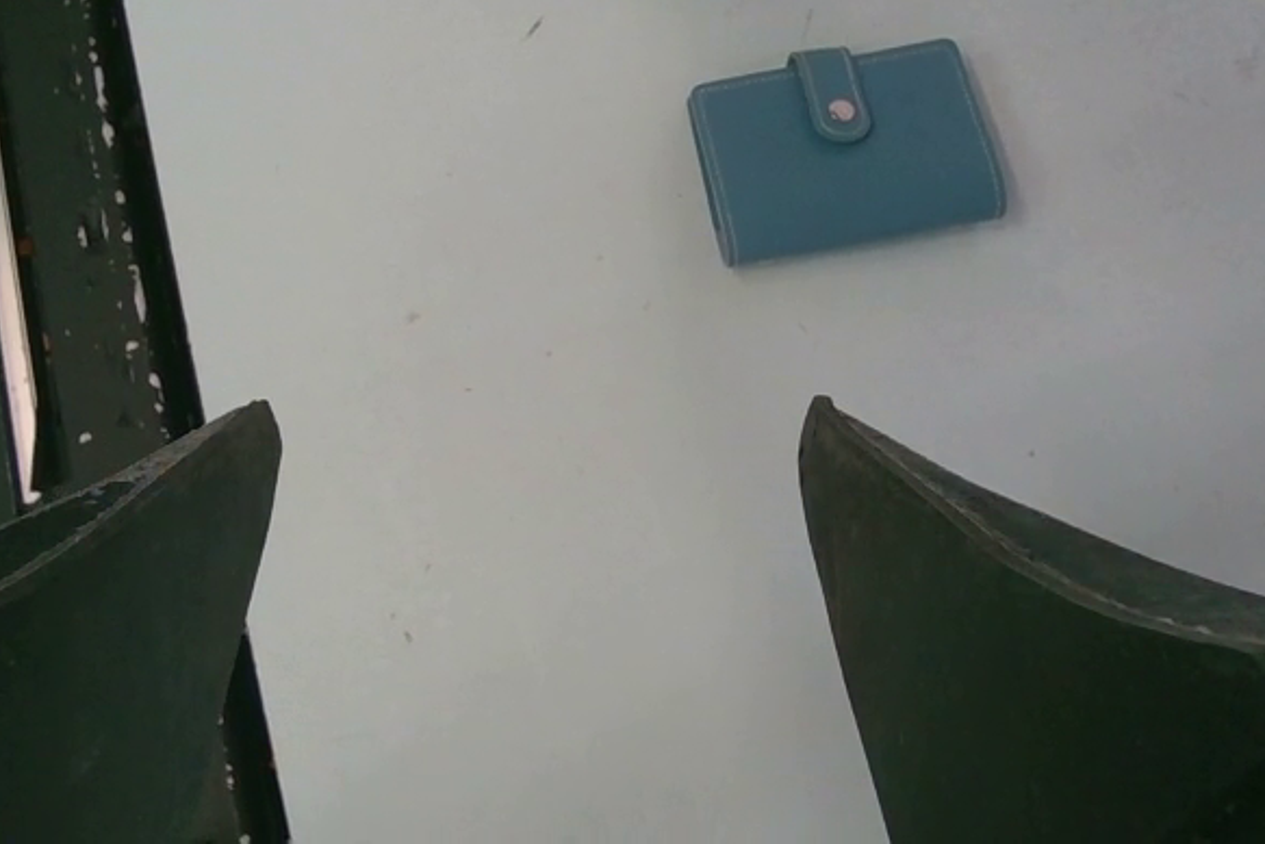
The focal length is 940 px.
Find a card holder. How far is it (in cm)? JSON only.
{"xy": [845, 148], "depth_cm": 35.0}
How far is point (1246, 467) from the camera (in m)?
0.331
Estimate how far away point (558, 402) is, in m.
0.352
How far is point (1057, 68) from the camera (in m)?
0.376
